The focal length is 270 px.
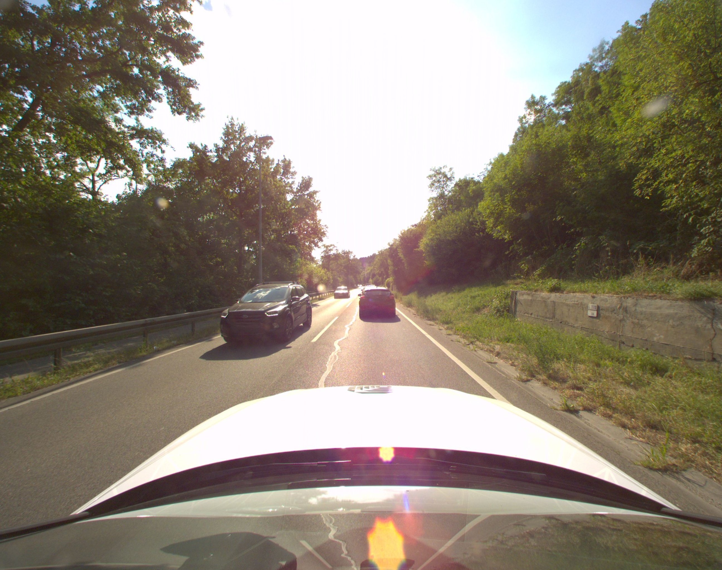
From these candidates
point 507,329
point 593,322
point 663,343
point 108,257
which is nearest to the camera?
point 663,343

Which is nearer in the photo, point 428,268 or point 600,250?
point 600,250

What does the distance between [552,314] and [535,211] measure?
643cm

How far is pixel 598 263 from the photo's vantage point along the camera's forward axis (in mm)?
8336

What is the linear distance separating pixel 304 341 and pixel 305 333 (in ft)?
4.14

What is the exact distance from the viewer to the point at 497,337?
615cm

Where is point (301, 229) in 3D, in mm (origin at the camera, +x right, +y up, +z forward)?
(-7737, 6344, 32399)

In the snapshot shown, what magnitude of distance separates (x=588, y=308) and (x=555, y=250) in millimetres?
7306

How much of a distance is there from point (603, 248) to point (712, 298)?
17.1 ft

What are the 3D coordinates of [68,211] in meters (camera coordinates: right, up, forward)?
(-9.11, 2.17, 8.28)

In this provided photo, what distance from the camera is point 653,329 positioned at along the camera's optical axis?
4.52 metres

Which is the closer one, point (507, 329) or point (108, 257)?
point (507, 329)

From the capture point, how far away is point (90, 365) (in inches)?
216

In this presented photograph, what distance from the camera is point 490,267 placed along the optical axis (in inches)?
765

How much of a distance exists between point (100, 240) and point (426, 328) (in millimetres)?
11043

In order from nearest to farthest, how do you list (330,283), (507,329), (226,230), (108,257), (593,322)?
(593,322) → (507,329) → (108,257) → (226,230) → (330,283)

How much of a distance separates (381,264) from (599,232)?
70.2m

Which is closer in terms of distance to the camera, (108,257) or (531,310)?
(531,310)

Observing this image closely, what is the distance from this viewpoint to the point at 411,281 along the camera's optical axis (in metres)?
40.4

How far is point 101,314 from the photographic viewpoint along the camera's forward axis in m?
9.57

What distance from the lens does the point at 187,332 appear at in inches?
391

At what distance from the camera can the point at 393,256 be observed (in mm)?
39890

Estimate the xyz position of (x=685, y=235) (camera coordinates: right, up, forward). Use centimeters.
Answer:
(694, 104, 586)
